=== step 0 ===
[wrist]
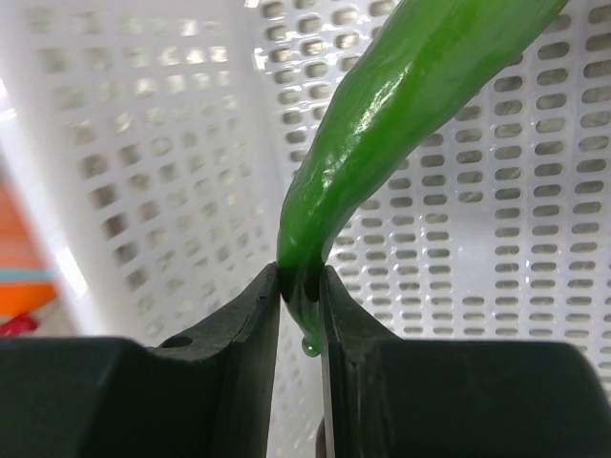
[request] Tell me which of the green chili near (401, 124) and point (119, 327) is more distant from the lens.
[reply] point (119, 327)
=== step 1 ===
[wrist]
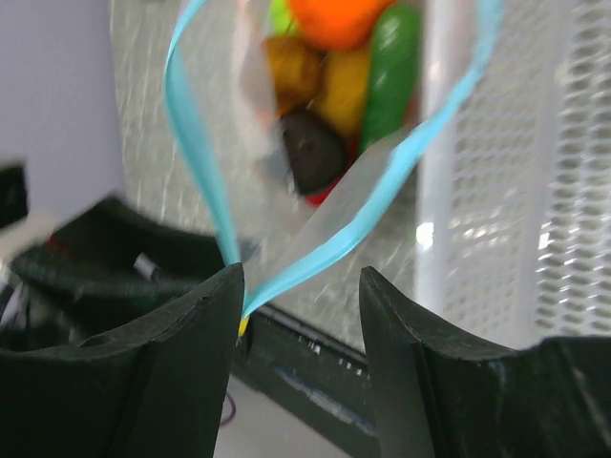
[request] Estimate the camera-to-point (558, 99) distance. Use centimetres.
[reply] 23.5 cm
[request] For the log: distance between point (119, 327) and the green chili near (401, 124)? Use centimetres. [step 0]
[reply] 11.2 cm
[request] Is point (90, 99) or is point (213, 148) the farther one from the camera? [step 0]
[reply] point (213, 148)
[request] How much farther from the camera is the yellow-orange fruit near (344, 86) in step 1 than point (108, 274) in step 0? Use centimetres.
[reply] 14.7 cm
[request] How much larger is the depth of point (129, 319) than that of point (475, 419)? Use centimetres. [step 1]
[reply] 17.1 cm
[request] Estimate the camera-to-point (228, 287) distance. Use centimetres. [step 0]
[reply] 17.2 cm
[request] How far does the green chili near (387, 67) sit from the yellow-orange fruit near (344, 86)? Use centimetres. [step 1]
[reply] 4.5 cm
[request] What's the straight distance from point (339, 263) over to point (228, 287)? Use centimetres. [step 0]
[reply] 6.3 cm
